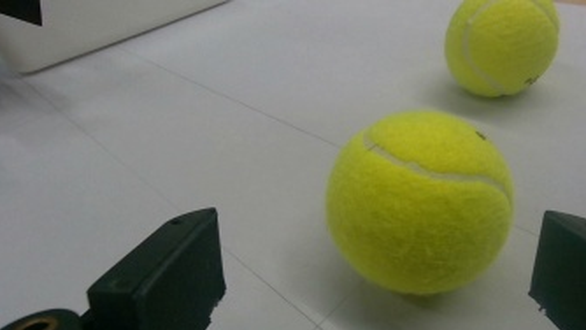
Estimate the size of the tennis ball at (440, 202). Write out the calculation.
Real size ~ 6.0 cm
Edge pixels: (327, 202), (511, 202)
Apparent size = 511 - 327 = 184 px
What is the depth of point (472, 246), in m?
0.116
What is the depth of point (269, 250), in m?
0.178
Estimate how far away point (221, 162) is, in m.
0.233
